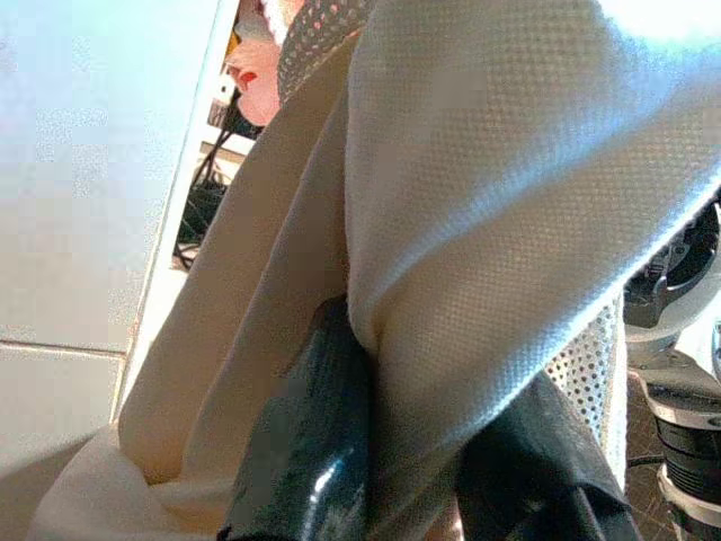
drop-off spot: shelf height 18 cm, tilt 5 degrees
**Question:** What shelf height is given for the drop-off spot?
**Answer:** The shelf height given is 18 cm.

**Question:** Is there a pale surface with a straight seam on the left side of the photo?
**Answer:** Yes, a pale surface with a straight seam is on the left.

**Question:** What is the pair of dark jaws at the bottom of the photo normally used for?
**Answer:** Gripping and holding things

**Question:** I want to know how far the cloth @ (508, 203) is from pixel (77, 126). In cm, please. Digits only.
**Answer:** 26.8

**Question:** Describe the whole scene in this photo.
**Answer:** A large piece of cream-coloured woven fabric hangs in folds across the middle, with dark gripper fingers against it at the bottom. A pale, flat surface with a seam is on the left, and jointed silver and black machinery is on the right. Bright light glares off the fabric at the top right.

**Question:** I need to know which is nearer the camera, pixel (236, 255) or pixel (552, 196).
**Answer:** pixel (552, 196)

